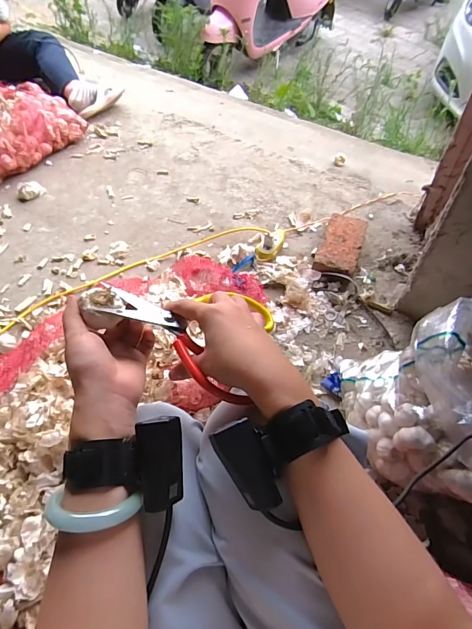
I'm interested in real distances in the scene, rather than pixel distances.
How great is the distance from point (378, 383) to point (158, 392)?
0.44 meters

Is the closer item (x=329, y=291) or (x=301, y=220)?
(x=329, y=291)

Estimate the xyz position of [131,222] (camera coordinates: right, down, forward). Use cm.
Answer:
(-33.1, -29.4, 121.2)

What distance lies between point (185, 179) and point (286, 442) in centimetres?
120.4

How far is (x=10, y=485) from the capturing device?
0.69m

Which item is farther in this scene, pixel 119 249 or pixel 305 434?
pixel 119 249

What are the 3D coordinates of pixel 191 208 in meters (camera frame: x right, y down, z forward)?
(-0.145, -0.343, 1.238)

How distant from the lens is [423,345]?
0.58 meters

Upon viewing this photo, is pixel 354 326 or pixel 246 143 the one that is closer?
pixel 354 326

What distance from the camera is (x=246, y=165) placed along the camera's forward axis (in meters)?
1.36

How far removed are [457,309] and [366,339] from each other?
0.39 metres

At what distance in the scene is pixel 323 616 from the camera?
28.5 centimetres

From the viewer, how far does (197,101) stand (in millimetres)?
1773

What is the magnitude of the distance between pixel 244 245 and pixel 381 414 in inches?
23.74

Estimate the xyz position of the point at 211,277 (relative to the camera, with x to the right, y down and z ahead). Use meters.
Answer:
(-0.068, -0.103, 1.051)

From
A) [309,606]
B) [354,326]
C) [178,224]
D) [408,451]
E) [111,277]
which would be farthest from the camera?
[178,224]

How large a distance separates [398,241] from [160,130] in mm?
1014

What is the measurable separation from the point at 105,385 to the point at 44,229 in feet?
3.48

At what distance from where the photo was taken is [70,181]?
1.35 m

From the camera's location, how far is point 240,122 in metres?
1.66

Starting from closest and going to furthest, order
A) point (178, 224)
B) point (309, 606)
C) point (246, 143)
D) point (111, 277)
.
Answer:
point (309, 606), point (111, 277), point (178, 224), point (246, 143)

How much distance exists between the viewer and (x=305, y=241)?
1129mm

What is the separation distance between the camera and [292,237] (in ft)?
3.76
